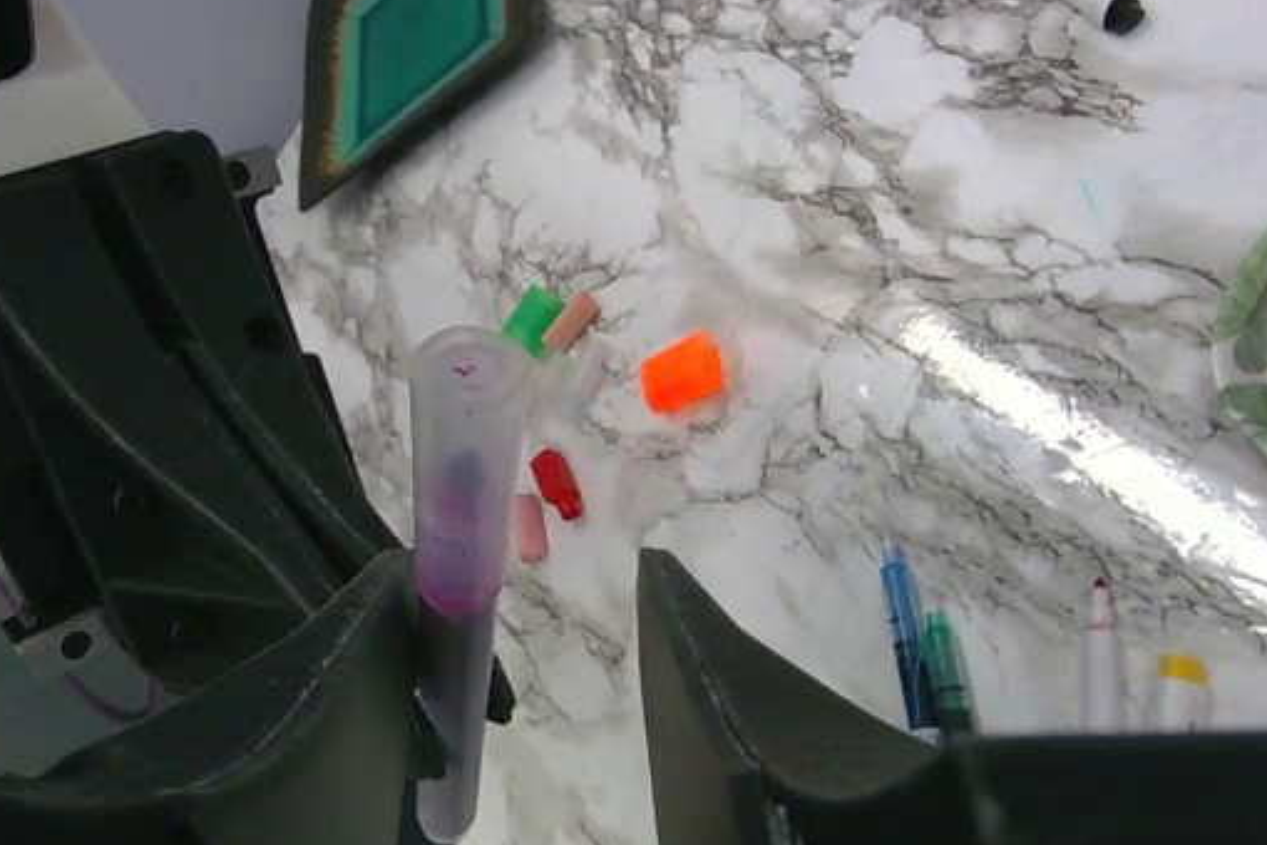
Prompt: Tell me the width of the loose cap at [681, 371] in the real world.
Response: From the image, the width of the loose cap at [681, 371] is estimated at 34 mm.

